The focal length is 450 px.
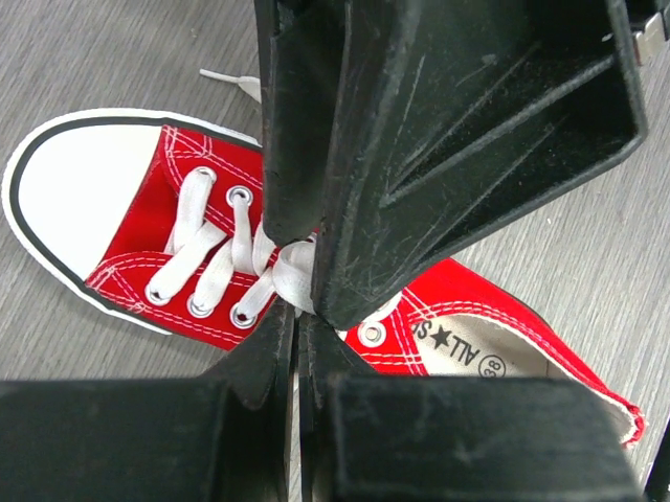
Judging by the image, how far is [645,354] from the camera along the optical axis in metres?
0.255

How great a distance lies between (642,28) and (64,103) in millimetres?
217

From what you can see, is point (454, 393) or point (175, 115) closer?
point (454, 393)

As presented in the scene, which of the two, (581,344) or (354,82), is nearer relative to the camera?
(354,82)

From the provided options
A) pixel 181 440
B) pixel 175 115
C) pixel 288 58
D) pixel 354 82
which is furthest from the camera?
pixel 175 115

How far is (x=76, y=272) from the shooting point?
0.162 meters

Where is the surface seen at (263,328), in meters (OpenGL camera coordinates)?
(-0.018, -0.019, -0.111)

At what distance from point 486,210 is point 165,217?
0.385 ft

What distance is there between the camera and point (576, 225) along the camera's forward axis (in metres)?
0.252

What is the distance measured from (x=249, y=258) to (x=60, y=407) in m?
0.136

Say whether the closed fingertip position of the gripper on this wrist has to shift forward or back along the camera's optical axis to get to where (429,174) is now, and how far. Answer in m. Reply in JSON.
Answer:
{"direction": "back", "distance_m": 0.053}

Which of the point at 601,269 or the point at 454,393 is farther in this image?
the point at 601,269

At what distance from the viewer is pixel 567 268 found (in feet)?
0.817

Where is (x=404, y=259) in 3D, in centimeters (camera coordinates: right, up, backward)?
(1.6, -0.2, -10.9)

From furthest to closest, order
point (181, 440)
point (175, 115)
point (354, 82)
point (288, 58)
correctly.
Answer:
point (175, 115)
point (288, 58)
point (354, 82)
point (181, 440)

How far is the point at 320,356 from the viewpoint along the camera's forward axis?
93mm

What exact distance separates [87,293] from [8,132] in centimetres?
9.4

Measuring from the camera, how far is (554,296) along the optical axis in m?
0.246

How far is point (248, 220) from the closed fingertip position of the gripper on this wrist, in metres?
0.040

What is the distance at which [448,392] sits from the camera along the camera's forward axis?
0.113ft

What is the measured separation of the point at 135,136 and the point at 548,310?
0.710 ft

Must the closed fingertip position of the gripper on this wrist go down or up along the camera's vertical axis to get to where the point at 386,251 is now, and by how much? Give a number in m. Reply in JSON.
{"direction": "up", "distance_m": 0.019}

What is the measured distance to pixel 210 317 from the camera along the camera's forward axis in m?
0.162

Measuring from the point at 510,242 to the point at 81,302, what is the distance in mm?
213

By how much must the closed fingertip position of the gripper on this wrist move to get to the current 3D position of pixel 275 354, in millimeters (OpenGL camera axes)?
(2, -3, 55)

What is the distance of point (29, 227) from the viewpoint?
156 millimetres

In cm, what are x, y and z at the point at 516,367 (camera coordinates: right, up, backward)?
(8.3, -5.3, -21.2)
